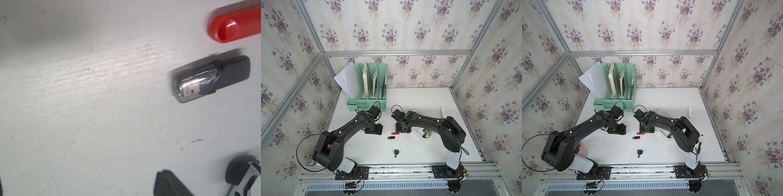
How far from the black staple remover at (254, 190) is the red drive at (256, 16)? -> Approximately 14.1 centimeters.
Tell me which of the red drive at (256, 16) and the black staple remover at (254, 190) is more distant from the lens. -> The black staple remover.
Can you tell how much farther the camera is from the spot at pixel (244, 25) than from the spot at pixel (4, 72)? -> Approximately 3.4 centimeters.
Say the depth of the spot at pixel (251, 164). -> Approximately 23.4 centimeters.
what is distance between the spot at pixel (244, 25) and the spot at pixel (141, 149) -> Approximately 10.9 centimeters.
